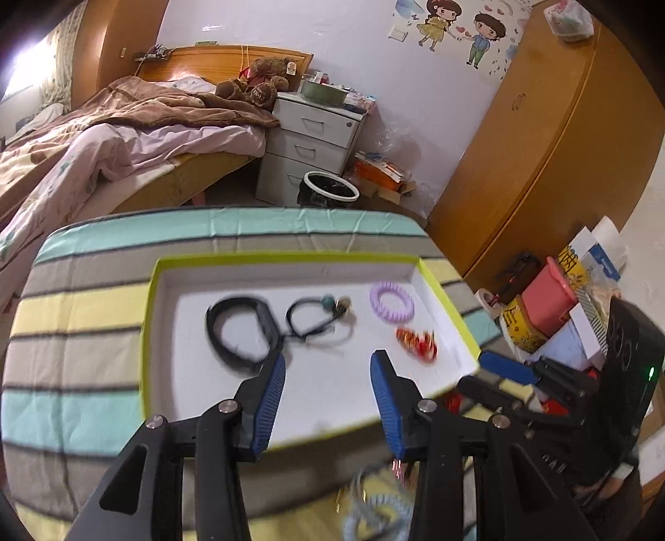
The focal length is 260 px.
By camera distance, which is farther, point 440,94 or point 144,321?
point 440,94

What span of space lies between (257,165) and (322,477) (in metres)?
1.420

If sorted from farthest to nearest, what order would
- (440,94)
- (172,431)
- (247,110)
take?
1. (440,94)
2. (247,110)
3. (172,431)

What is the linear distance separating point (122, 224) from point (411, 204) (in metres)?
1.634

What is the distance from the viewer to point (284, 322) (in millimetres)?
217

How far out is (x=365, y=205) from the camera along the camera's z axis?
1422mm

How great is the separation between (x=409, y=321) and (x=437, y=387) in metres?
0.079

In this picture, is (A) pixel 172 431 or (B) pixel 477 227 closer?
(A) pixel 172 431

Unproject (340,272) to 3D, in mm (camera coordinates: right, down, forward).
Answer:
(11, -19, 268)

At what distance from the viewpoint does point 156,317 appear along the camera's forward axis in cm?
16.6

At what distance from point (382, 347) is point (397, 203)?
126.9 centimetres

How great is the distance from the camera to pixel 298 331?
210 mm

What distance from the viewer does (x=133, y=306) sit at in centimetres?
17.5

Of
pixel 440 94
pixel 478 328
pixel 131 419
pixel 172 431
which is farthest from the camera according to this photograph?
pixel 440 94

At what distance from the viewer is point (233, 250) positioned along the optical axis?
25.5 cm

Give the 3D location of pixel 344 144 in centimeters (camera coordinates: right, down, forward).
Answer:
(6.4, -64.9, 99.8)

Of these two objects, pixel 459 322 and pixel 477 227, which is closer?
pixel 459 322

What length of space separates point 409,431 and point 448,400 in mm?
167

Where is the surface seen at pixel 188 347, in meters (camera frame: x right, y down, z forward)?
(-0.109, 0.043, 0.172)

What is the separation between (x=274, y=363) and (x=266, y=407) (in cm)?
2.6

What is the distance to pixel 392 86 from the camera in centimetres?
108.8

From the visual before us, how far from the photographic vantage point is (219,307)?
7.50 inches

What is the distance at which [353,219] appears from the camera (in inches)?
14.35
